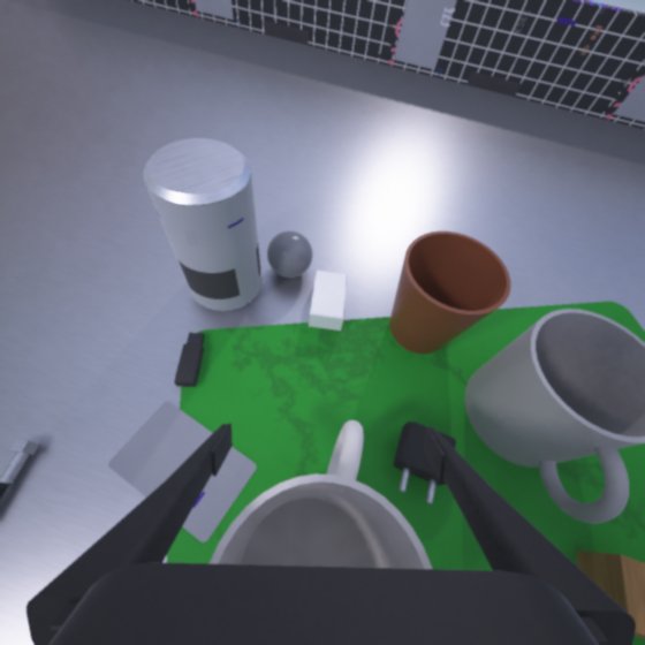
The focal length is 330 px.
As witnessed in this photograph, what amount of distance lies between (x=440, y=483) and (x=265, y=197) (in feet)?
1.088

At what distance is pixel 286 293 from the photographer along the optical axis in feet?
1.027

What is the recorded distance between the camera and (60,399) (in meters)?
0.244

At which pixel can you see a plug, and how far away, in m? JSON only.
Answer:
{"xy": [416, 457], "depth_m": 0.224}

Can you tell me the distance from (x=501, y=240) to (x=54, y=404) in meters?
0.453

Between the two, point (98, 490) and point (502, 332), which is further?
point (502, 332)

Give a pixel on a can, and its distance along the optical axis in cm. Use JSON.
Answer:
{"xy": [209, 219], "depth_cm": 20.6}

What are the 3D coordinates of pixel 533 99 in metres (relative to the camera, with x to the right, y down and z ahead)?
(0.366, -0.386, 0.573)

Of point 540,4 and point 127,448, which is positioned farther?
point 540,4

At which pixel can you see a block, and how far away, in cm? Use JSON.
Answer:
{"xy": [328, 301], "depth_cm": 28.6}

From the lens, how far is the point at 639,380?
0.214 m

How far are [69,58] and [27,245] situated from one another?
1.300 feet

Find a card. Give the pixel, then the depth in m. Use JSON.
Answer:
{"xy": [167, 452], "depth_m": 0.231}

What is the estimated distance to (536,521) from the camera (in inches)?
9.08

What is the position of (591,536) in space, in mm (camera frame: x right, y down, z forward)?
(186, 148, 229)

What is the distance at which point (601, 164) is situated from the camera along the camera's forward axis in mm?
488

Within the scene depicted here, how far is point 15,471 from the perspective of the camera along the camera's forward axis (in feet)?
0.692

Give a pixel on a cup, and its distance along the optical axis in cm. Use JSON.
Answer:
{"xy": [449, 282], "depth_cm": 28.6}

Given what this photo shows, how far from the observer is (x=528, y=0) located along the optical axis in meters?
0.483

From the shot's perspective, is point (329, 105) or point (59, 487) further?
point (329, 105)

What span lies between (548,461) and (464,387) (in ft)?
0.245

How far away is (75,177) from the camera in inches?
14.49

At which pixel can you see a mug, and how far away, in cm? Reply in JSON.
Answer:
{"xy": [324, 521], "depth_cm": 21.5}
